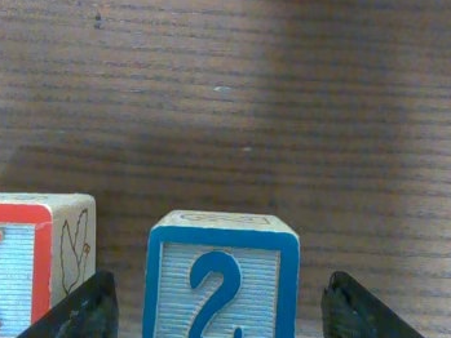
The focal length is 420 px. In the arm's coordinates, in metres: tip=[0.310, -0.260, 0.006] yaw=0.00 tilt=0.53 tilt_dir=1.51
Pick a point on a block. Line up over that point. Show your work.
Block: at (222, 256)
Where the gripper would land: (212, 297)
Offset right in the picture ~ 0.002 m
Offset up in the picture ~ 0.012 m
Picture right, in the arm's axes = (cos(yaw), sin(yaw)) = (cos(0.00), sin(0.00)) = (1.000, 0.000)
Picture up, in the arm's axes = (-sin(yaw), cos(yaw)) = (0.000, 1.000)
Move = offset right * picture right + offset up * picture up = 0.002 * (1.000, 0.000) + 0.012 * (0.000, 1.000) = (0.002, 0.012) m
Target = tip + move = (0.310, -0.260) + (0.002, 0.012) = (0.312, -0.248) m
Distance to move = sqrt(0.002**2 + 0.012**2) = 0.012 m
Lined up already (within 0.02 m)? 0.012 < 0.02, so yes
